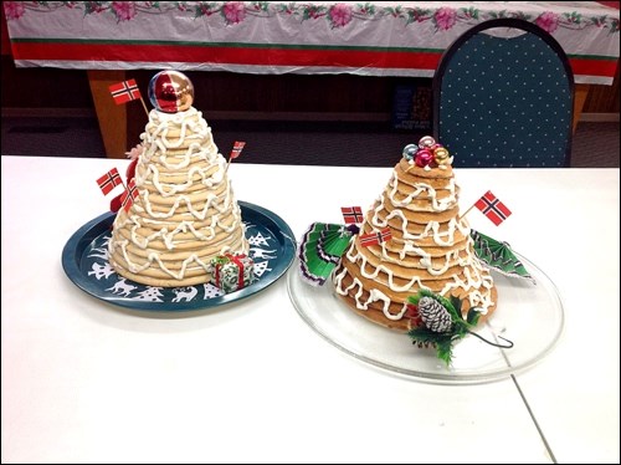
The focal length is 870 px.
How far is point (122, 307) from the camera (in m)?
1.200
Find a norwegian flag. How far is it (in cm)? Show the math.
Position in the image: (492, 208)
Edges: (481, 198), (504, 219)
Size in pixels = sqrt((504 - 481)^2 + (219 - 198)^2) = 31 px
True size ≈ 4.4 cm
Distance = focal length * true size / size in pixels = 870 * 4.4 / 31 = 123.5 cm
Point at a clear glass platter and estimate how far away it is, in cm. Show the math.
Position in the image: (471, 353)
Edges: (299, 313), (560, 333)
Size in pixels = sqrt((560 - 299)^2 + (333 - 313)^2) = 262 px
True size ≈ 35.5 cm
Distance = focal length * true size / size in pixels = 870 * 35.5 / 262 = 117.9 cm
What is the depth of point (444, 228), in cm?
118.3
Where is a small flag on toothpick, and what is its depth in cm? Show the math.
Position in the image: (127, 93)
Edges: (109, 86), (148, 111)
Size in pixels = sqrt((148 - 109)^2 + (111 - 86)^2) = 46 px
True size ≈ 6.7 cm
Distance = focal length * true size / size in pixels = 870 * 6.7 / 46 = 126.7 cm
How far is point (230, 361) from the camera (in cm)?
114.3
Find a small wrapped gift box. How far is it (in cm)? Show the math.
Position in the image: (232, 271)
Edges: (211, 274), (253, 270)
Size in pixels = sqrt((253 - 211)^2 + (274 - 270)^2) = 42 px
True size ≈ 6.0 cm
Distance = focal length * true size / size in pixels = 870 * 6.0 / 42 = 124.3 cm
